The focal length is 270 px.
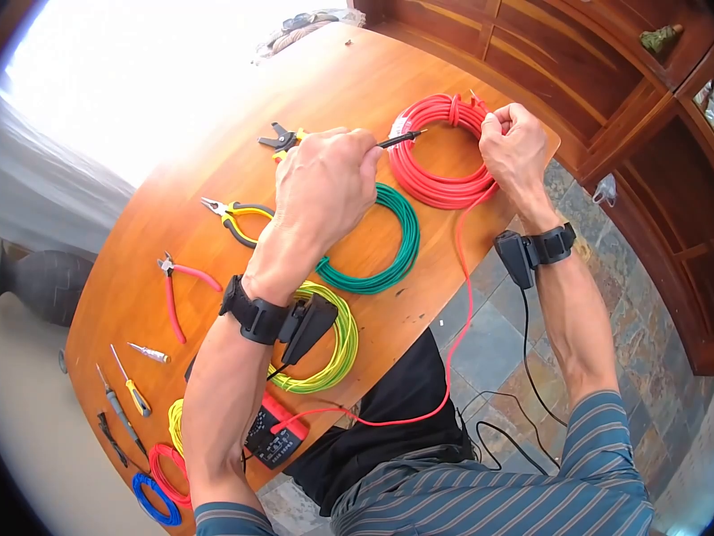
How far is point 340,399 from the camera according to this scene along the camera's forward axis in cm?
31.2

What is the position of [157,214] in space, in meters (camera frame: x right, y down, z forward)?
(-0.377, -0.098, 0.406)

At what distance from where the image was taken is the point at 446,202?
323 millimetres

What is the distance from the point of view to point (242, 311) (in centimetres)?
19.7

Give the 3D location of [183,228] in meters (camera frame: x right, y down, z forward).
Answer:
(-0.296, -0.065, 0.392)

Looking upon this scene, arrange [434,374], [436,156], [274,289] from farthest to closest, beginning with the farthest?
[434,374] → [436,156] → [274,289]

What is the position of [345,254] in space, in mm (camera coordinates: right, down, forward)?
(-15, -18, 349)

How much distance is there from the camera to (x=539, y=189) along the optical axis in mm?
237

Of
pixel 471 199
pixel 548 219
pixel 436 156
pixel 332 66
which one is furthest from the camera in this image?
pixel 332 66

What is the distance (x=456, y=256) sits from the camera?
33.0 centimetres

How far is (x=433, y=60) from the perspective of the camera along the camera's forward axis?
0.405 metres

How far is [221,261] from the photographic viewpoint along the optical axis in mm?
372

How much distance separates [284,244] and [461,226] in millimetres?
221

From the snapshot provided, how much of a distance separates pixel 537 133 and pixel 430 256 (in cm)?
20.0

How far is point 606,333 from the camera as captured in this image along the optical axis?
0.670 ft

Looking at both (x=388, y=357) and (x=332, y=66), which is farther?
(x=332, y=66)

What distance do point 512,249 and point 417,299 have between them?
12.8 centimetres

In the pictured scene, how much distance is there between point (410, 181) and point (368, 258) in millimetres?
112

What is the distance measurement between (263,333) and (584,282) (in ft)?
1.070

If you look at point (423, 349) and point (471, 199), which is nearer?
point (471, 199)

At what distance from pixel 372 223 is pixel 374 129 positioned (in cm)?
15.1

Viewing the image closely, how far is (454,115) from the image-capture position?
1.088 feet

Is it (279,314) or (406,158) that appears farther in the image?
(406,158)
